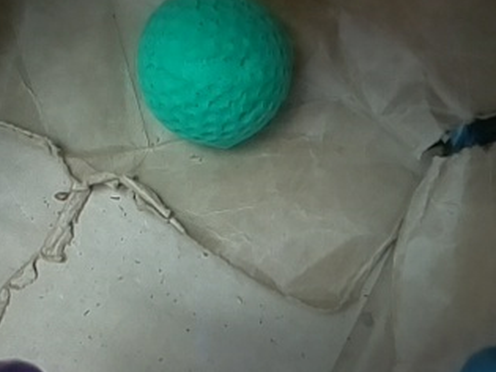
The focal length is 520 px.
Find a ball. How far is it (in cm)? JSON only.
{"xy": [214, 66], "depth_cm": 12.1}
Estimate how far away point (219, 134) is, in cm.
13.0
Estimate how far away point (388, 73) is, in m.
0.140
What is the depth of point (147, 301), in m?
0.146
